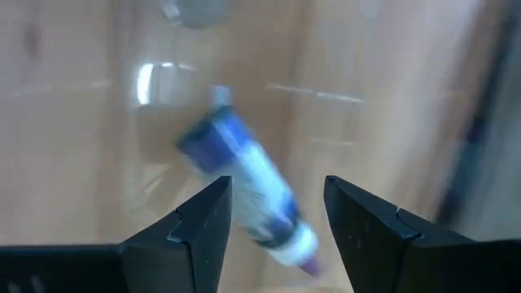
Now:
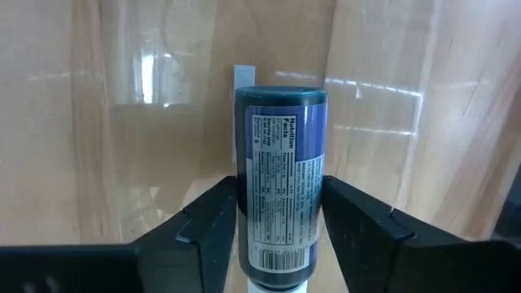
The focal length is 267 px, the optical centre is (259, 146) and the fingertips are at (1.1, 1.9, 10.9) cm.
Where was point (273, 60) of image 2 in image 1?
[251, 80]
